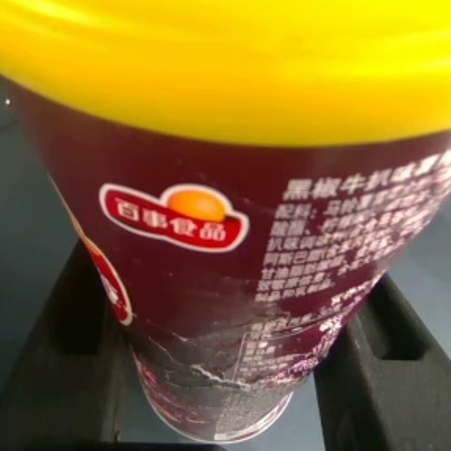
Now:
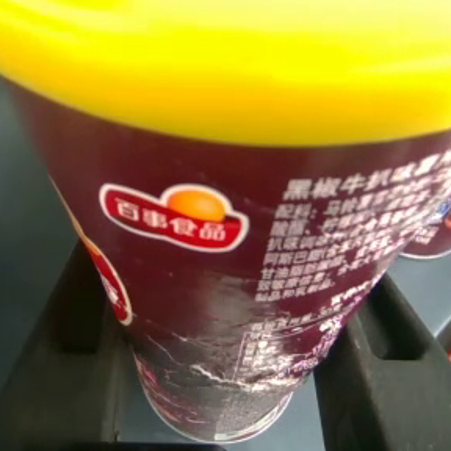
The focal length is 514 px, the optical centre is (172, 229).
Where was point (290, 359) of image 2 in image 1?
on the gripper
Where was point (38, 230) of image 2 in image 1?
[47, 289]
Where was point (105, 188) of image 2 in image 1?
on the gripper
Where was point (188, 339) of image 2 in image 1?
on the gripper
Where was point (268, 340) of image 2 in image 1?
on the gripper
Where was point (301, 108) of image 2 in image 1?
on the gripper
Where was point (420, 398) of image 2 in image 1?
on the gripper
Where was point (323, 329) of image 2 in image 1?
on the gripper
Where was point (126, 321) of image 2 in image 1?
on the gripper
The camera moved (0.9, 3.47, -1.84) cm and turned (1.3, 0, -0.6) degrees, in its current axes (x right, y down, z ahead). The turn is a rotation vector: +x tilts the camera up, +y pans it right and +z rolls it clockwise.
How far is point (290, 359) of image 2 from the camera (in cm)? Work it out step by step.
Match in image 1: it moves with the camera, so can't triangulate
Depth ≈ 8.2 cm
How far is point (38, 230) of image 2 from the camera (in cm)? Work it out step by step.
Match in image 1: (47, 289)
Lens distortion: small
Without the rotation = (47, 289) rotated by (-1.3, 0, 0.6) degrees = (46, 300)
Shift in y = 300 - 230 = 70 px
Pixels from centre = 300 - 229 = 71 px
Depth = (focal length · move down - pixels from centre · move ahead) / shift = (514 · 3.47 - 71 · (-1.84)) / 70 = (1783.58 - (-130.64)) / 70 = 1914.22 / 70 = 27.3 cm
